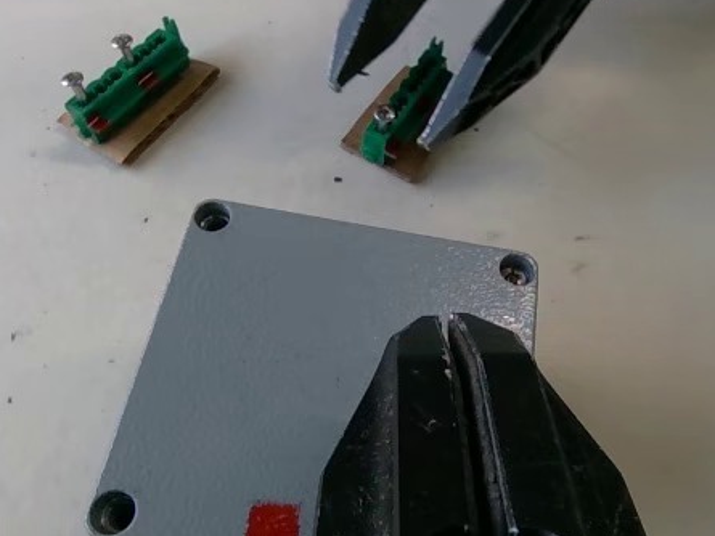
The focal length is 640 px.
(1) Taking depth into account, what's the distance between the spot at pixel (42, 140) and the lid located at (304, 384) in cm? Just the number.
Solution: 15.5
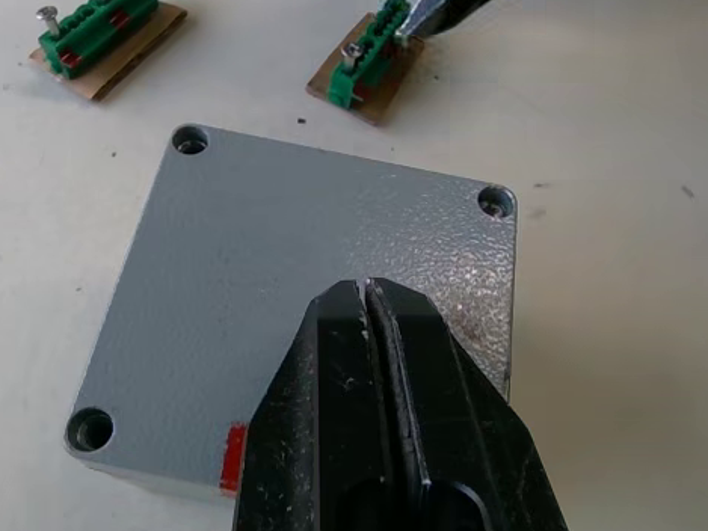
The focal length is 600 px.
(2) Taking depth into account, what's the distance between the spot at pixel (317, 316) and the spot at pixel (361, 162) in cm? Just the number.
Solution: 4.7
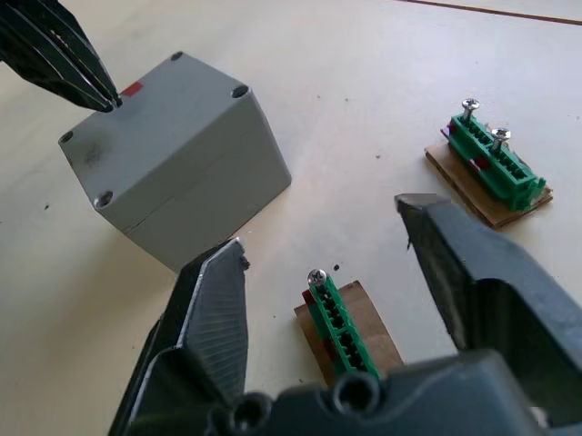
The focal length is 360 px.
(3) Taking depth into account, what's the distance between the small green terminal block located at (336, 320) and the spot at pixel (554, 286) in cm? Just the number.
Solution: 6.6
